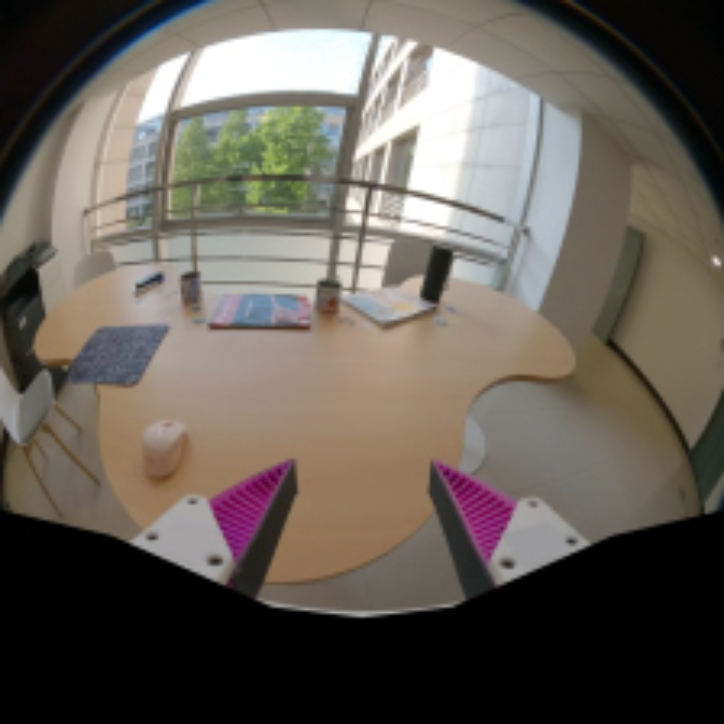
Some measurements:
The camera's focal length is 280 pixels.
<question>Check whether the distance from the camera to the spot at x=444, y=437 exceeds 0.33 m. Write 1 for yes and 0 for no.</question>
<answer>1</answer>
<question>Let me know the depth of the spot at x=286, y=179. No need to be exact.</question>
<answer>Around 1.6 m.</answer>
<question>What's the distance from my viewpoint to the spot at x=231, y=425? No need to be exact.</question>
<answer>Around 0.4 m.</answer>
<question>How far away does the spot at x=580, y=470 sit from the point where this was shot? No need to be exact.</question>
<answer>Around 1.3 m.</answer>
<question>Need depth of the spot at x=253, y=137 from the camera. No need to be exact.</question>
<answer>Around 1.4 m.</answer>
<question>Give the depth of the spot at x=383, y=282 relative to the camera. No need to be exact.</question>
<answer>Around 1.7 m.</answer>
<question>Please tell me the depth of the spot at x=360, y=573 as seen from the camera. No need to be exact.</question>
<answer>Around 0.9 m.</answer>
